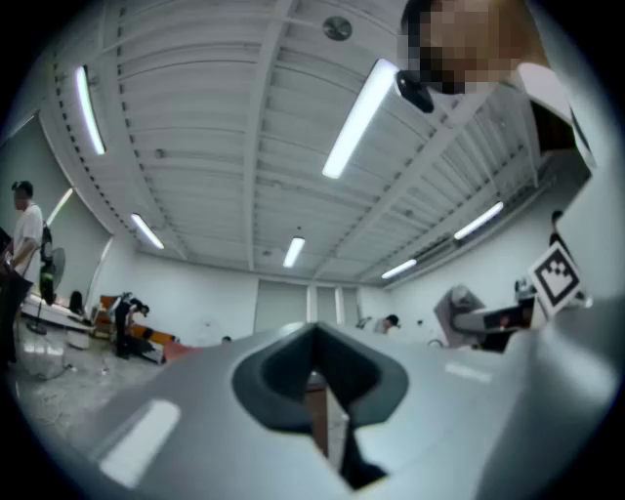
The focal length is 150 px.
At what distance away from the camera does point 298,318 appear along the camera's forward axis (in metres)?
3.99

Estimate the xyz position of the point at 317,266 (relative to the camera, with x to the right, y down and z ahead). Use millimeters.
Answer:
(126, 459, 4213)

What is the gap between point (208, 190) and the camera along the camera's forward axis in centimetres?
183.1

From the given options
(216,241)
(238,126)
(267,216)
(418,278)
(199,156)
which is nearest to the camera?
(238,126)

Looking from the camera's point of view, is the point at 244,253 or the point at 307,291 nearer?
the point at 244,253

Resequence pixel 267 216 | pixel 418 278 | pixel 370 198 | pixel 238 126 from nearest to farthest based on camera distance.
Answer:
pixel 238 126, pixel 370 198, pixel 267 216, pixel 418 278

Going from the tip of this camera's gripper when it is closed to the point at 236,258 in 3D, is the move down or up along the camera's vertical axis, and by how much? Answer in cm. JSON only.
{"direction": "down", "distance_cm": 16.4}

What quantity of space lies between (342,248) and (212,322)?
362.2 cm

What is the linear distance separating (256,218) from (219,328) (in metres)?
2.90

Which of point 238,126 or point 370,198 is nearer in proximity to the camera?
point 238,126

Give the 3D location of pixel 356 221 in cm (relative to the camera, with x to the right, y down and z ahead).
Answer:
(78.2, -52.7, 255.2)

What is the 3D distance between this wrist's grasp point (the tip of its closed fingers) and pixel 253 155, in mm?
1705

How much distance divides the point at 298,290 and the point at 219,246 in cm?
256.3

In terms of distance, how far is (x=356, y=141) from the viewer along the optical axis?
43.55 inches

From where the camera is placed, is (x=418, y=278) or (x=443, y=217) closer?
(x=443, y=217)

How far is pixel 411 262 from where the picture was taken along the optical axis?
3366 millimetres

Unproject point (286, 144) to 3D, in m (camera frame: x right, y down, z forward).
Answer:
(-0.297, -1.176, 1.396)

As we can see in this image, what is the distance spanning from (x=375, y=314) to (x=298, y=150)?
5220 millimetres

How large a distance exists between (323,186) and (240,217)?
1516 mm

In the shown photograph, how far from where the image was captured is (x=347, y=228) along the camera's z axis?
272.5 centimetres

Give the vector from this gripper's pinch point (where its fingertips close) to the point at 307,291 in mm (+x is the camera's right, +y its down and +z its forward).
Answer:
(-209, 1247, 4398)

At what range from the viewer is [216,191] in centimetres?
187.0

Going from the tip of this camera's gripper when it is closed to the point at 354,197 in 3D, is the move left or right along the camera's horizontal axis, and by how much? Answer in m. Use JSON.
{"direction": "right", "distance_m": 0.596}

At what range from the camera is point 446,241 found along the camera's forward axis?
2722mm

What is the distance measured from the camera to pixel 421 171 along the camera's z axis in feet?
4.67

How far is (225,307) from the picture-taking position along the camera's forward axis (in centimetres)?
331.9

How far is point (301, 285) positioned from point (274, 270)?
98.1 cm
